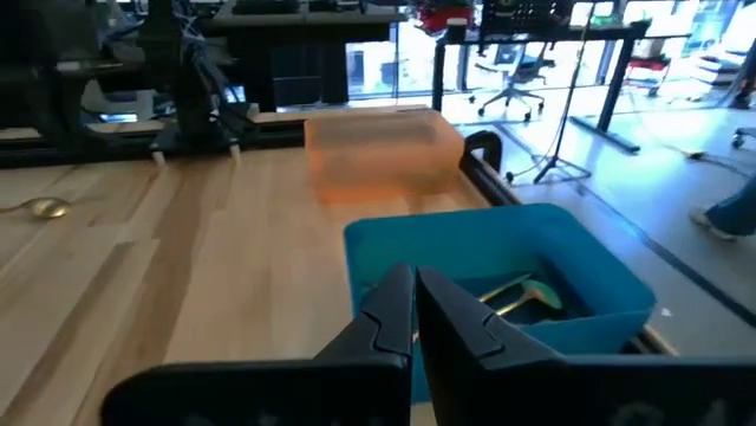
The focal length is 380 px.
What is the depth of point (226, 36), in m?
0.870
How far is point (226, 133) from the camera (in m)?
0.575
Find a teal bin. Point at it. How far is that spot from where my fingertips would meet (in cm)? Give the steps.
Where the fingertips would meet: at (422, 279), depth ≈ 10.9 cm
Teal bin: at (487, 246), depth ≈ 33.0 cm
Ahead = object depth − fingertip depth = 33.0 − 10.9 = 22.1 cm
Right of the fingertips ≈ 7.7 cm
Down from the fingertips ≈ 1.0 cm
Distance = √(ahead² + right² + down²) = √(22.1² + 7.7² + 1.0²) = 23.4 cm
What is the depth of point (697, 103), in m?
3.410
